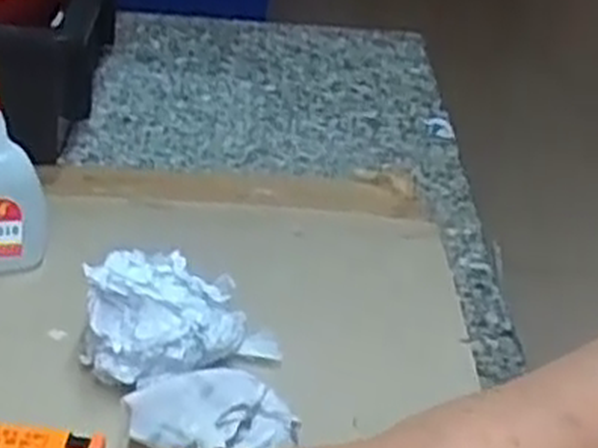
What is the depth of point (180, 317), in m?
0.397
